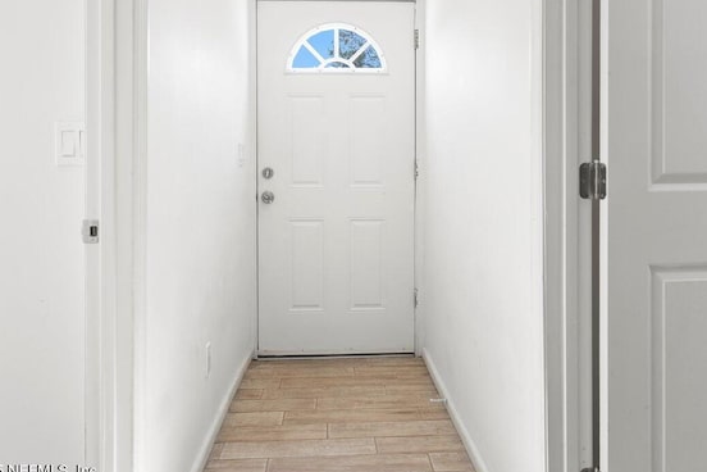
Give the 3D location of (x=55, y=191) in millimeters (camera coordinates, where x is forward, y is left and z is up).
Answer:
(1534, 823, 123)

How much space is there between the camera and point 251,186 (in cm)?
322

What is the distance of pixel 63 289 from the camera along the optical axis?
157 cm

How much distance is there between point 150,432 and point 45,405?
358mm

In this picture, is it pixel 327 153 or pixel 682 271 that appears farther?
pixel 327 153

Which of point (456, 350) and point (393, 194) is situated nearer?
point (456, 350)

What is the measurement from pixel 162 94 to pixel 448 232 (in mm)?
1457

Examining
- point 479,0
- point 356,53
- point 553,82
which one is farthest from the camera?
point 356,53

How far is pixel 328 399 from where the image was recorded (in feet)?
8.76

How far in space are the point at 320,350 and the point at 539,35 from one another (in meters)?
2.42

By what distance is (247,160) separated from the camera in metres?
3.15

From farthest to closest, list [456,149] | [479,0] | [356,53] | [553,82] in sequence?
[356,53]
[456,149]
[479,0]
[553,82]

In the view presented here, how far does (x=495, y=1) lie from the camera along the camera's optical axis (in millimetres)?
1727

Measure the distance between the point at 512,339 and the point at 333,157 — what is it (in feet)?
6.34

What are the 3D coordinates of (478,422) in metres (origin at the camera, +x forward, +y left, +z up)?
(2.00, -0.45, -0.67)

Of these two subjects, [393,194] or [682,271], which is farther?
[393,194]

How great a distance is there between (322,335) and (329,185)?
0.90 metres

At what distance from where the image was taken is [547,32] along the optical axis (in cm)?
131

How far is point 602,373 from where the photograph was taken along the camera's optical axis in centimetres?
136

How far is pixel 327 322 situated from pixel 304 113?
4.12 ft

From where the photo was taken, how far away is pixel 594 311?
1385 mm

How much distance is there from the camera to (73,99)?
151 centimetres

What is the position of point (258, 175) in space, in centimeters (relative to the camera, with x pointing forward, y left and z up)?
(326, 57, 36)
